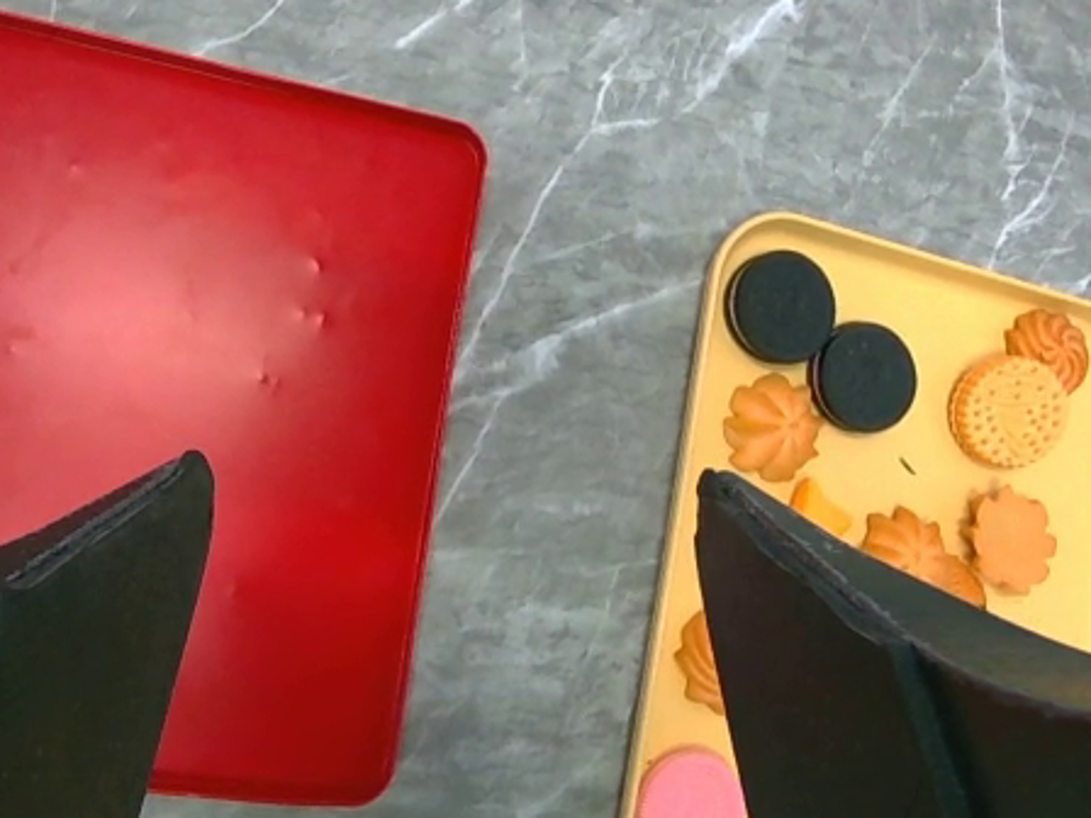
For someone standing behind the camera and looking the same way, is the orange-brown cookie at column 1009, row 405 to their right or left?
right

Which way should the red tray at column 137, row 256 slide to get farther from the centre of the photo, right or left?
left

Would pushing the orange-brown cookie at column 1009, row 405 to the left, as seen from the camera, move it toward the orange flower cookie at column 770, row 427?
yes

